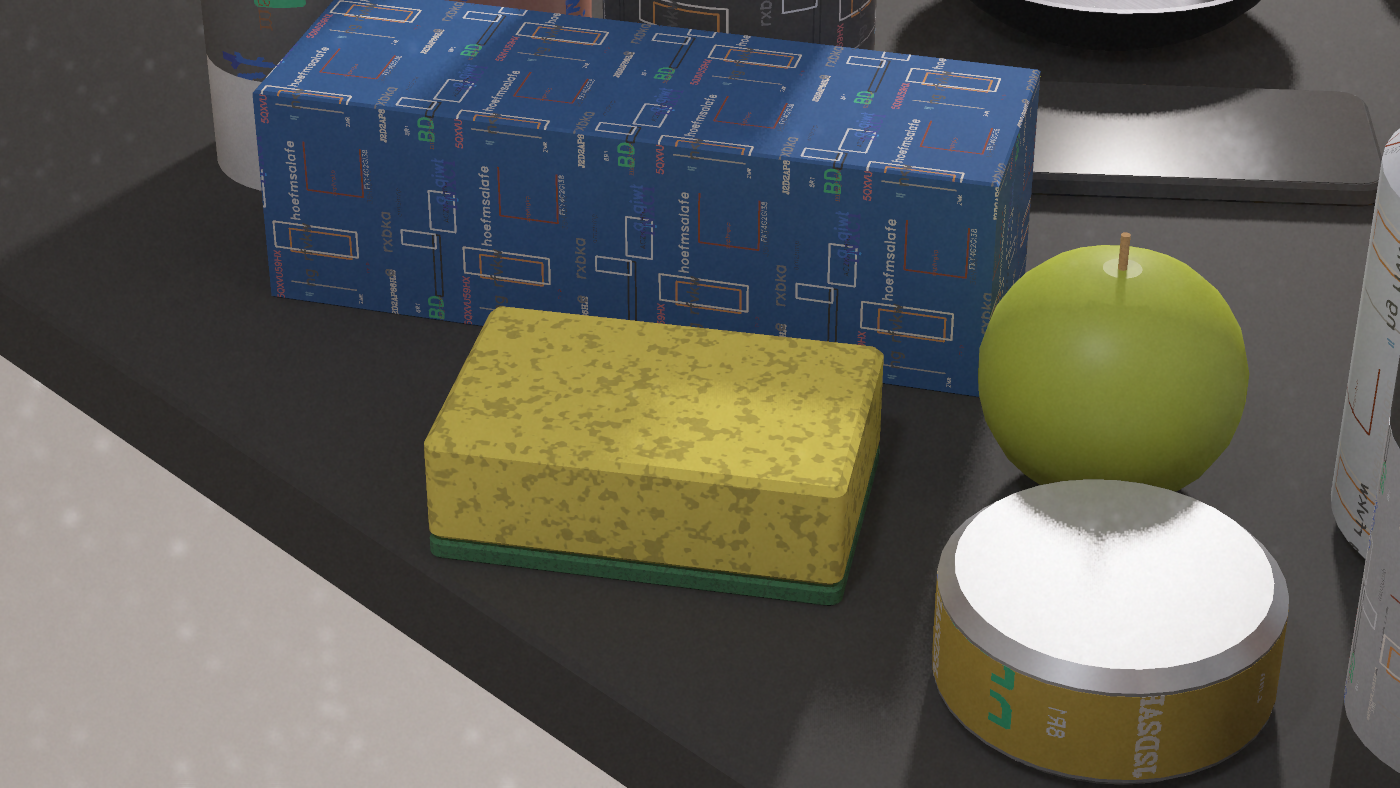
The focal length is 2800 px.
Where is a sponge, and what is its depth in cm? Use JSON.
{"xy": [657, 454], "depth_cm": 71.7}
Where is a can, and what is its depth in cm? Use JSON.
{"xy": [1109, 631], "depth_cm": 65.9}
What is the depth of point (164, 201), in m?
0.903
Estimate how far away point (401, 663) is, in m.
1.957
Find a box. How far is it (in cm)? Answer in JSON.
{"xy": [647, 179], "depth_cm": 79.6}
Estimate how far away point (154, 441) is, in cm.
82.3
